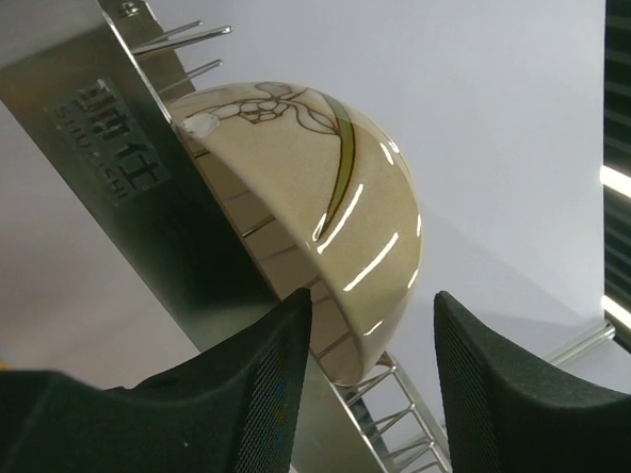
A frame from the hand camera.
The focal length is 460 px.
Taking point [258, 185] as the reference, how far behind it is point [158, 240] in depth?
roughly 0.020 meters

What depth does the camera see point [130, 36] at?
roughly 0.330 meters

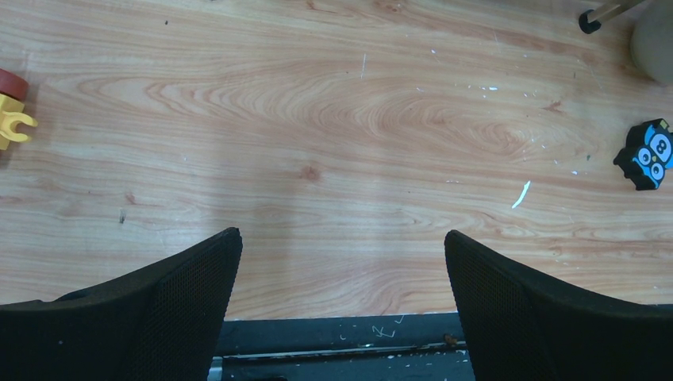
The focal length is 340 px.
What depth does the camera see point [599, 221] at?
roughly 0.356 meters

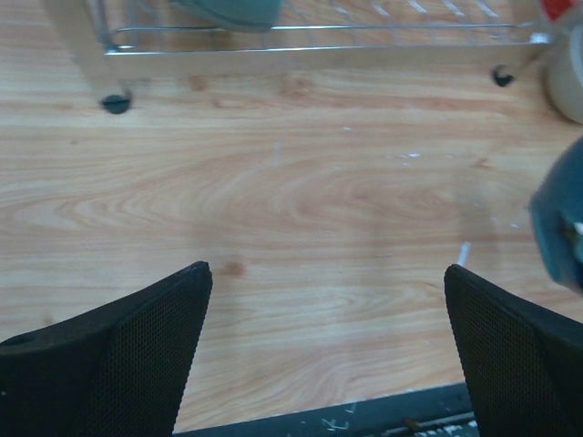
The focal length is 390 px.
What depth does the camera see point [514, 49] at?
roughly 0.351 meters

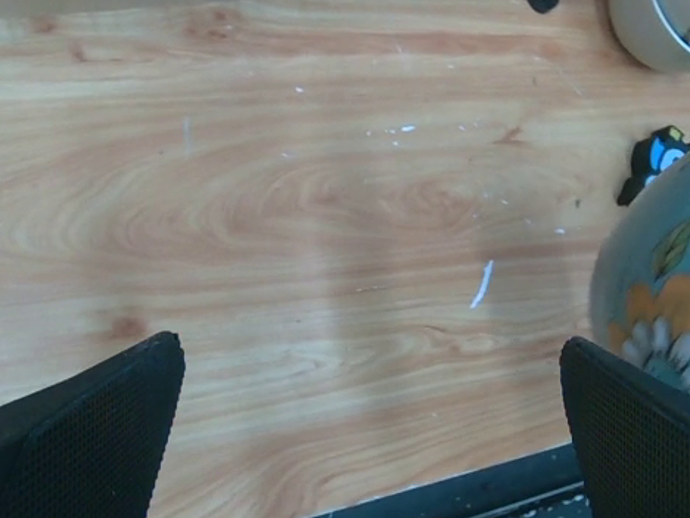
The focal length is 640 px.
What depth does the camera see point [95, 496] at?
roughly 0.105 meters

